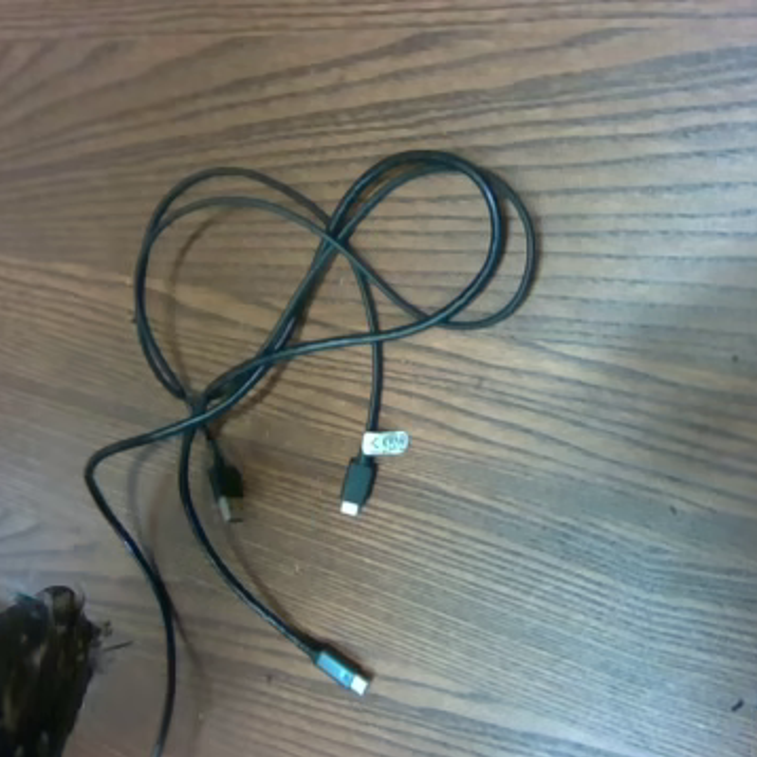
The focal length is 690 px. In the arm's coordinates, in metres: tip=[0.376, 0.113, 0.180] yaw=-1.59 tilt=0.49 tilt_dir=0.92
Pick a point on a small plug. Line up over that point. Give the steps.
Small plug: pixel (358, 478)
Spot straight below the gripper: (634, 402)
Error right in the picture ≈ -0.121 m
Error up in the picture ≈ -0.045 m
Picture right, in the arm's axes = (cos(yaw), sin(yaw)) = (cos(-1.59), sin(-1.59)) = (-0.019, -1.000)
Picture up, in the arm's axes = (-sin(yaw), cos(yaw)) = (1.000, -0.019)
Move = error right × picture right + error up × picture up = -0.121 × (-0.019, -1.000) + (-0.045) × (1.000, -0.019) = (-0.043, 0.122) m
New position = tip + move = (0.376, 0.113) + (-0.043, 0.122) = (0.333, 0.235) m
Distance to move = √((-0.043)² + 0.122²) = 0.129 m
Lined up to begin with (within 0.02 m)? 0.129 ≥ 0.02, so no
